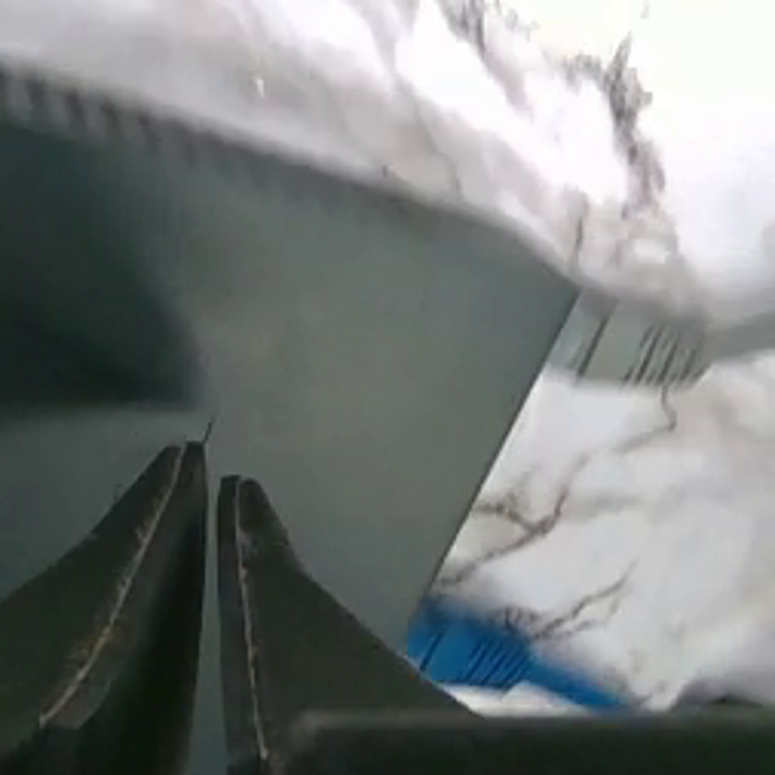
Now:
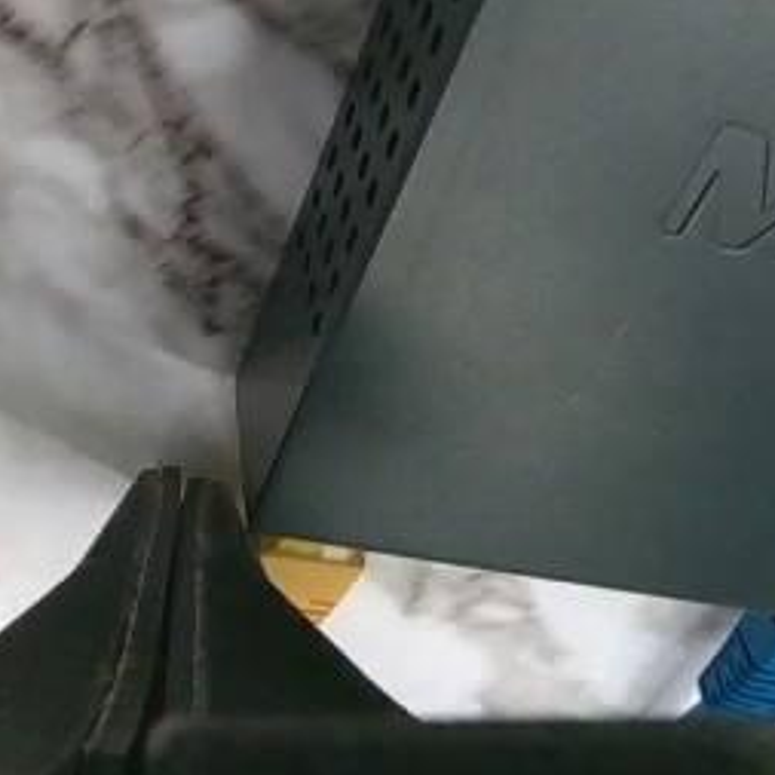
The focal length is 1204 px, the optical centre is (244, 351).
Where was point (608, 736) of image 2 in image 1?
on the gripper
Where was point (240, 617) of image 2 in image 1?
on the gripper
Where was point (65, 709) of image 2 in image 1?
on the gripper
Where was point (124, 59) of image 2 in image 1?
out of view
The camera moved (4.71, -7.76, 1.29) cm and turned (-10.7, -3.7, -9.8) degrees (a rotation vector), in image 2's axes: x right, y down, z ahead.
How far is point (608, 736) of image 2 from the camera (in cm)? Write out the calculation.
Match in image 1: it moves with the camera, so can't triangulate
Depth ~ 3.3 cm
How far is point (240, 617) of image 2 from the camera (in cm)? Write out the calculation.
Match in image 1: it moves with the camera, so can't triangulate
Depth ~ 9.6 cm
